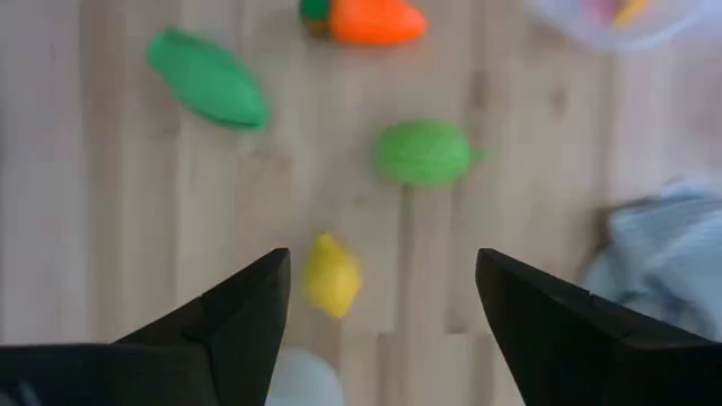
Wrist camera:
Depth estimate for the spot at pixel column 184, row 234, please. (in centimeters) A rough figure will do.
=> 29 centimeters
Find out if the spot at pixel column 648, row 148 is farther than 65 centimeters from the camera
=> No
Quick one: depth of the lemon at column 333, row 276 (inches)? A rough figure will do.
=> 11 inches
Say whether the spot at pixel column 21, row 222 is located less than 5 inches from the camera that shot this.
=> No
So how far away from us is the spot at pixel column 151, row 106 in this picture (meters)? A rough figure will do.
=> 0.28 meters
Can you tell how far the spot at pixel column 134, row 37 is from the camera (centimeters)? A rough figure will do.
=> 28 centimeters
